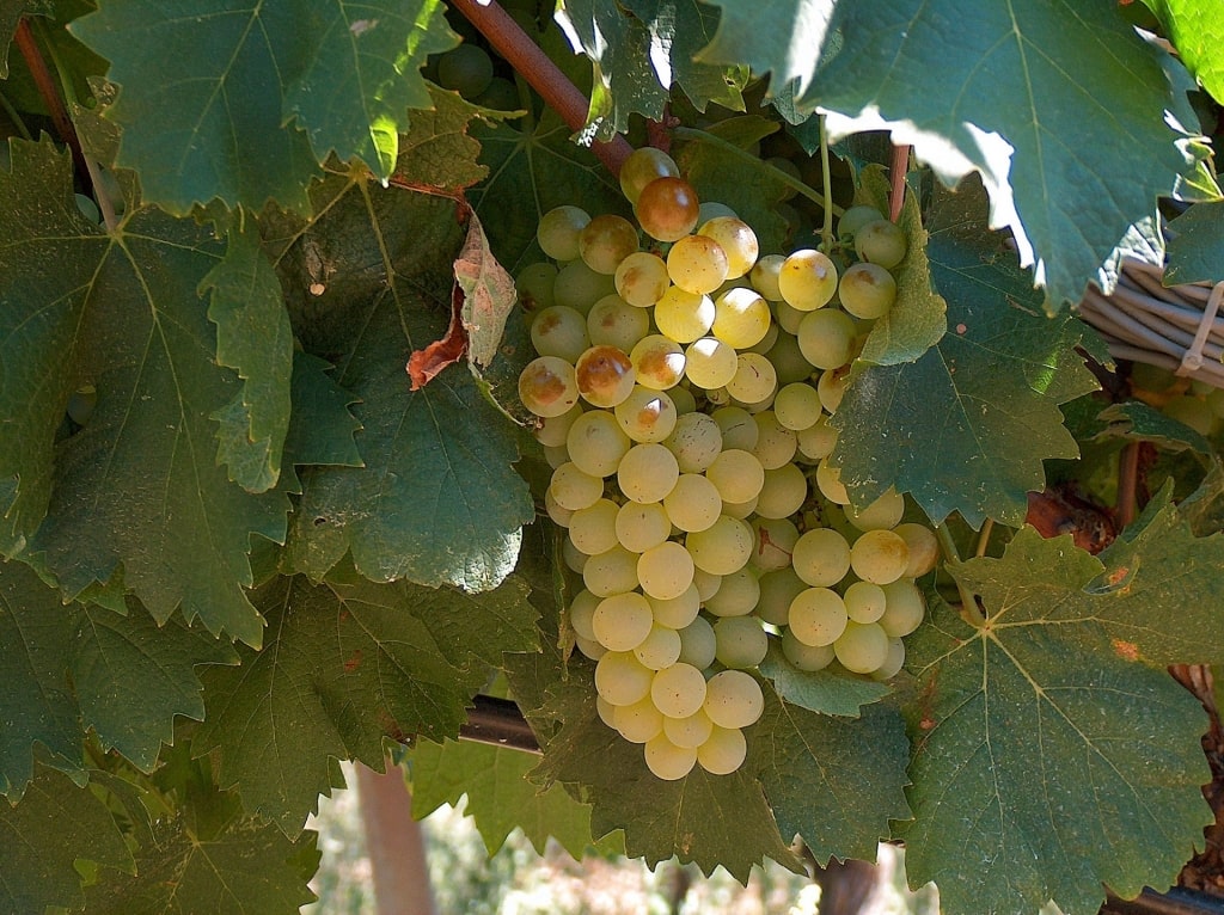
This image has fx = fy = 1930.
(1) Work out how far the grape bunch is from the camera's viewpoint. Use centimeters. Digits only.
Solution: 59.3
(2) Determine the distance from point (x=1019, y=354) to the grape bunch at (x=709, y=461). Use centimeters. Digits only.
Solution: 10.2
(3) Distance, point (x=182, y=380) to the green leaf at (x=404, y=434) in centimeters? Digits only.
Solution: 6.6
(4) If I drew a straight line from point (x=467, y=476) to point (x=788, y=583), how long would it be in centimeters? Digits only.
Solution: 12.1
(5) Tell me the distance between the camera and the green leaf at (x=404, y=434). Use centimeters. Digits only.
Solution: 56.7
